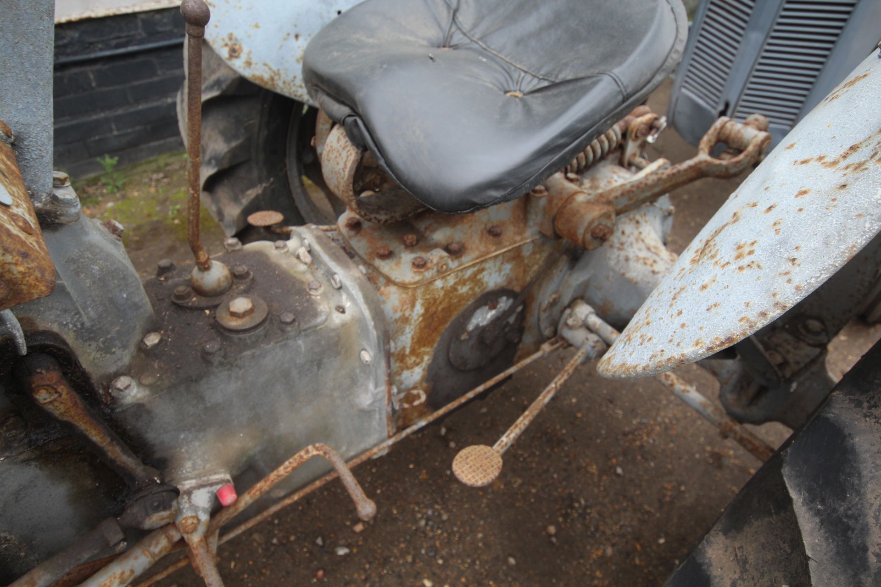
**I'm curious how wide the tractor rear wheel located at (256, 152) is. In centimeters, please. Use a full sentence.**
From the image, the width of the tractor rear wheel located at (256, 152) is estimated at 28.2cm.

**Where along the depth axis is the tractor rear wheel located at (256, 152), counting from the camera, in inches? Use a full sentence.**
The distance between the lens and the tractor rear wheel located at (256, 152) is 58.8in.

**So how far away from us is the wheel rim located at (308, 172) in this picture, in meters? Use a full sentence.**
Measured from the camera, the wheel rim located at (308, 172) is 1.641m away.

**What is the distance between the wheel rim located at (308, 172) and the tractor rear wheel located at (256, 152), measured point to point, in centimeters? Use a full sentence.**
A straight line from the wheel rim located at (308, 172) to the tractor rear wheel located at (256, 152) would be 16.9cm long.

